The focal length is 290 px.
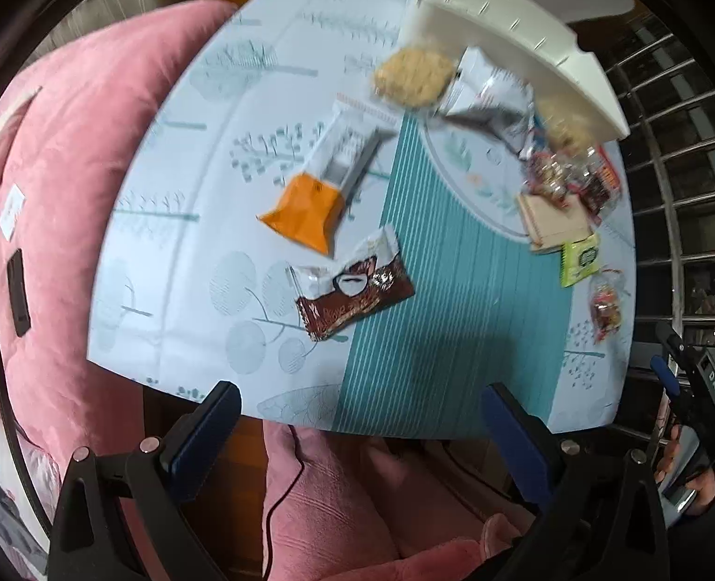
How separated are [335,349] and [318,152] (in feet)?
0.47

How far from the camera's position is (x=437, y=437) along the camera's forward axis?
21.2cm

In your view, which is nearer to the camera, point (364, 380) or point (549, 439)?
point (549, 439)

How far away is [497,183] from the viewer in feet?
0.77

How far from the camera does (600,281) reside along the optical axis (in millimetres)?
263

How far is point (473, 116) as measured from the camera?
0.22m

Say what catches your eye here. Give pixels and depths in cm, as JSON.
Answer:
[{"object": "counter", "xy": [182, 249], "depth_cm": 18.2}]

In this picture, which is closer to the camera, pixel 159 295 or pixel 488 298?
pixel 159 295

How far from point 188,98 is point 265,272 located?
7.35 inches

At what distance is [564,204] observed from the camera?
226 mm

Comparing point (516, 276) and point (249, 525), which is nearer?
point (516, 276)

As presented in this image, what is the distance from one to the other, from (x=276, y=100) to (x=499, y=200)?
21.7cm

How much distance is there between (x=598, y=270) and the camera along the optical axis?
262 mm

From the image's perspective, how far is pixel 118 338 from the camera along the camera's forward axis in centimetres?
16.7

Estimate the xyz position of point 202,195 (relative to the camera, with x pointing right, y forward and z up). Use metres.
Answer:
(-0.117, 0.186, 0.073)

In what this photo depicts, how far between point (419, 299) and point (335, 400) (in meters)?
0.10

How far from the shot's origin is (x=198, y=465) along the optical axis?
0.215ft

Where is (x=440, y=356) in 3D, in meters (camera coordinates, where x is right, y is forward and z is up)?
(0.065, 0.214, -0.051)
